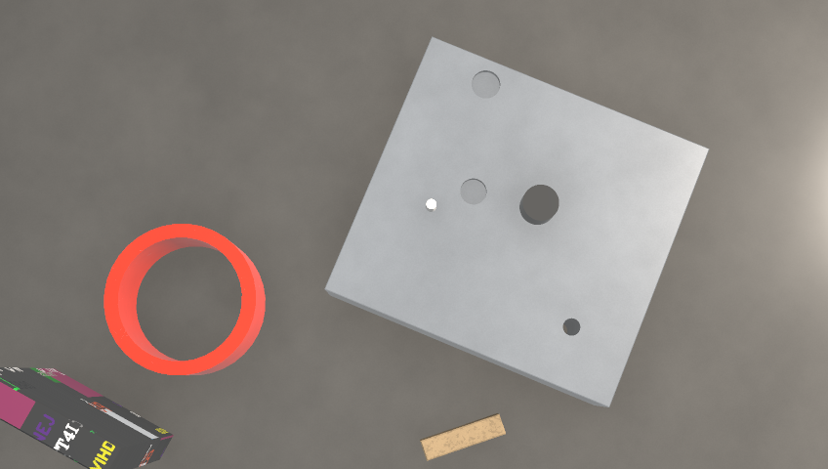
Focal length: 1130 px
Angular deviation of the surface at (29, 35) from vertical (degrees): 90 deg
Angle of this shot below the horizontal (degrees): 83 deg
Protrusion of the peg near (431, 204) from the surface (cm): 1 centimeter
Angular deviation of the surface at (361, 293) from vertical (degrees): 90 deg
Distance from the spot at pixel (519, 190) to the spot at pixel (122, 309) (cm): 26 centimeters
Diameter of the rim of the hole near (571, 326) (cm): 1 centimeter
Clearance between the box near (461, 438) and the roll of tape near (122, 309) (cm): 13 centimeters
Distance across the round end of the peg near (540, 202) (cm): 2 centimeters
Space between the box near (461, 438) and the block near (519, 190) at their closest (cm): 3 centimeters
